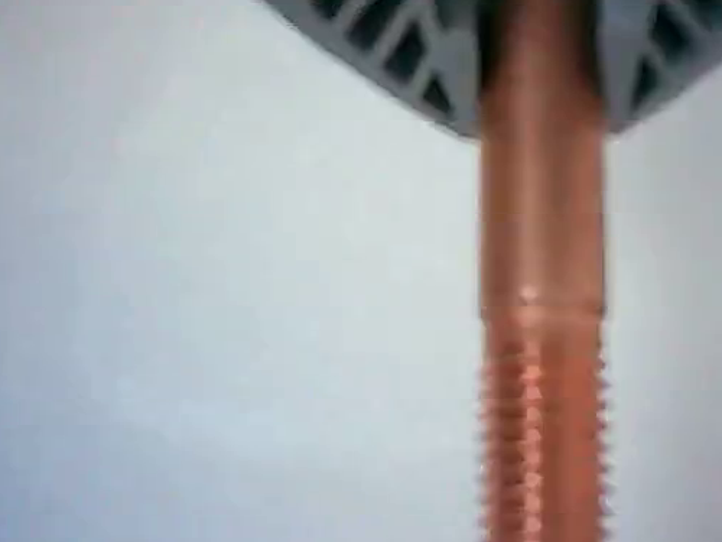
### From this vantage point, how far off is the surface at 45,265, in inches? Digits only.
6.7

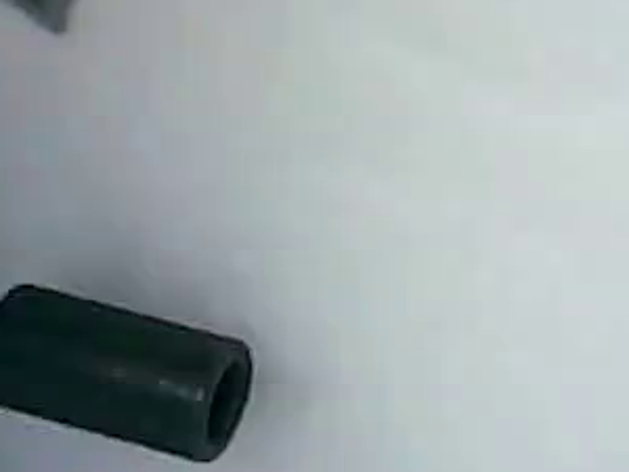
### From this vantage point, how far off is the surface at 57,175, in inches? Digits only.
8.6

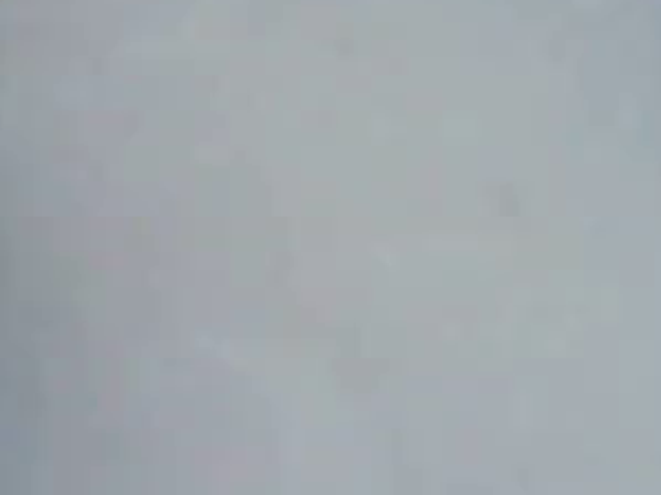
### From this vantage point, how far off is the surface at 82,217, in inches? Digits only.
6.3

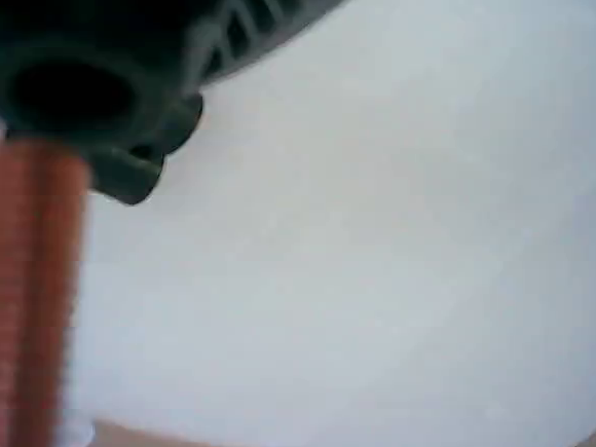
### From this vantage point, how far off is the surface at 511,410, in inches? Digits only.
7.5

